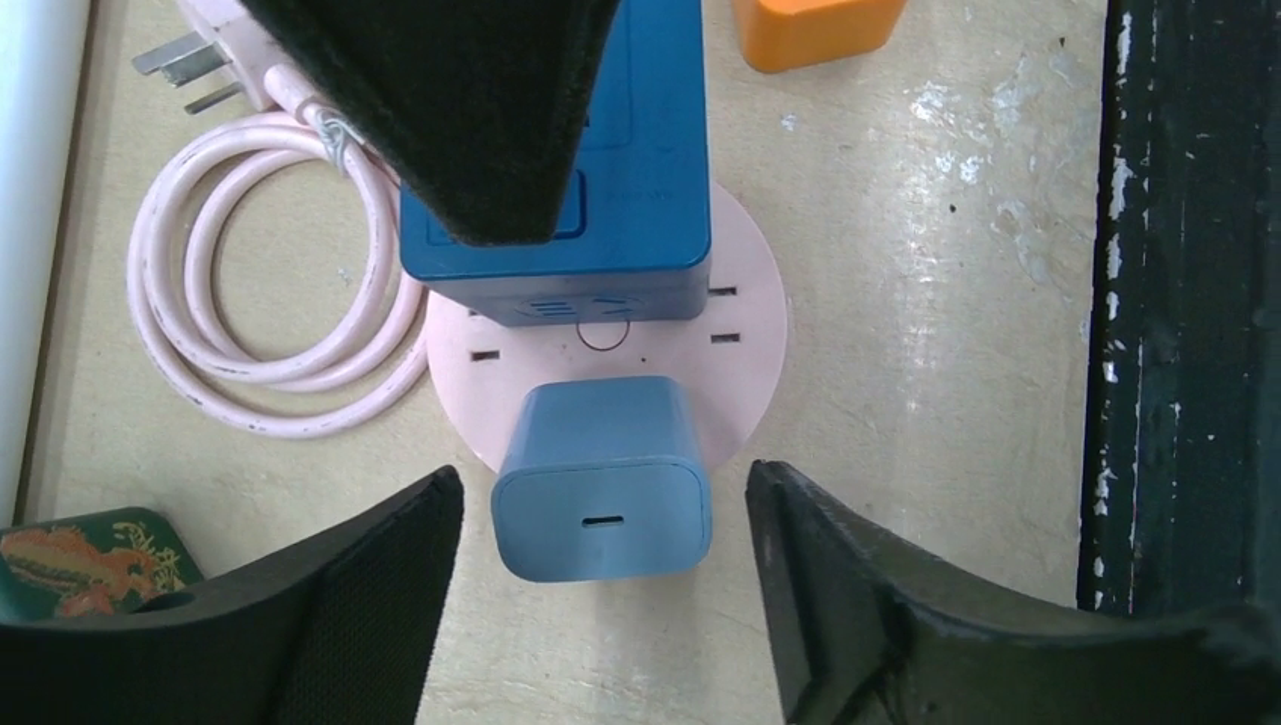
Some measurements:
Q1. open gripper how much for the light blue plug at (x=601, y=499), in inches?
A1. 1.6 inches

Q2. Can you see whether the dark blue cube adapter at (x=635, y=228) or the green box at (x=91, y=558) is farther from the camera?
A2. The green box

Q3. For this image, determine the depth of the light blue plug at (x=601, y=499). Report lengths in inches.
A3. 4.8 inches

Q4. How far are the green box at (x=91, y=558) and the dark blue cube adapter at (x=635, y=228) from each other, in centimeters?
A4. 18.2 centimeters

